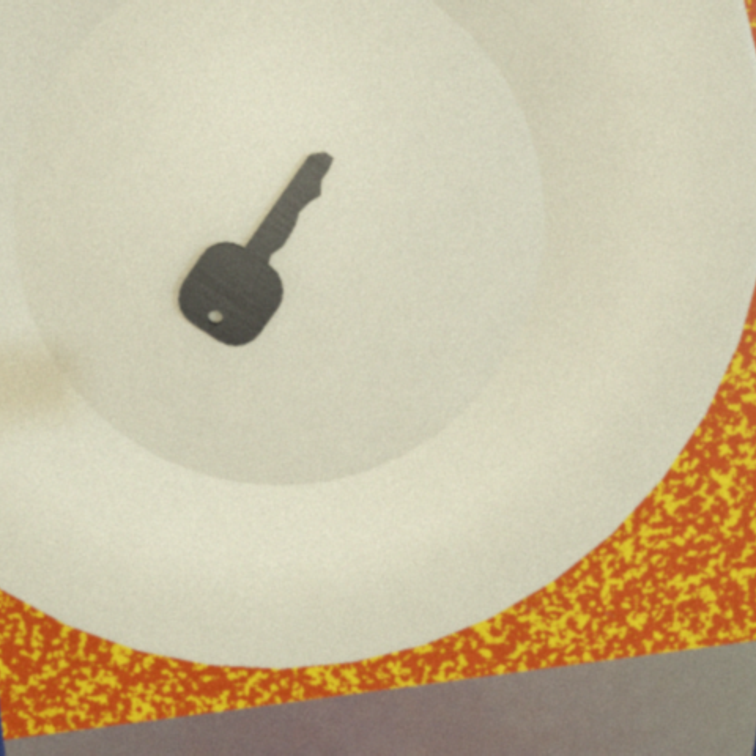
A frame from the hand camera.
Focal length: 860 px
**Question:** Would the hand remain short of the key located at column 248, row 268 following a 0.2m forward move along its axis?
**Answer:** No

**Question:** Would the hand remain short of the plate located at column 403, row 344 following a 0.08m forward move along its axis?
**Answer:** Yes

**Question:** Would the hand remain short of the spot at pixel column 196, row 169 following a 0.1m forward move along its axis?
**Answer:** Yes

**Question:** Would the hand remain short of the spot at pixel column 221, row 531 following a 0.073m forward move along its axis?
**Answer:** Yes

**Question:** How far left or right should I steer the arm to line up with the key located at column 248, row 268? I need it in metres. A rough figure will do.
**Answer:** 0.02m left

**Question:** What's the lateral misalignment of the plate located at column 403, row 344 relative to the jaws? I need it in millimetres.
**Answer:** 21mm right

